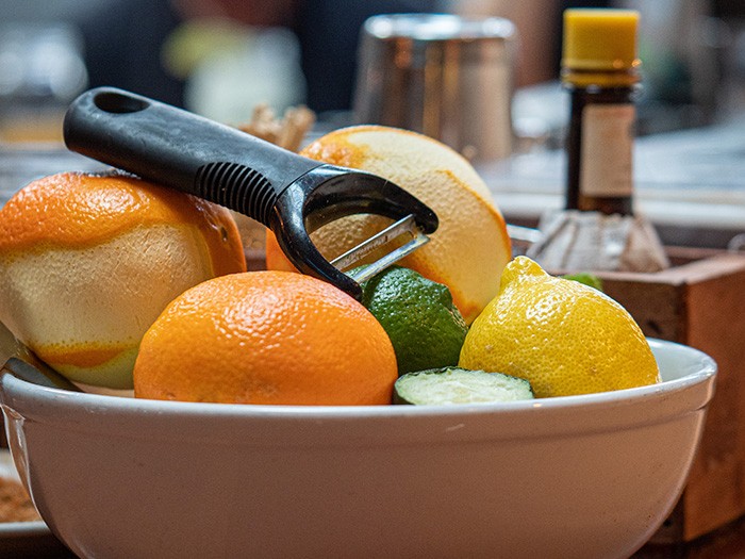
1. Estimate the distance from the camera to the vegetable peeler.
57.8cm.
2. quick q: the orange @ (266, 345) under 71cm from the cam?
Yes.
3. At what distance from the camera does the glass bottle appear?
78.8cm.
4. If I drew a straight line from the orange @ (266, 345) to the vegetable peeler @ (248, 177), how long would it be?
8.0cm.
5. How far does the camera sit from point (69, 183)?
58.7cm.
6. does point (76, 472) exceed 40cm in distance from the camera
Yes.
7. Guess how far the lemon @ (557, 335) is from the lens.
55.1cm.
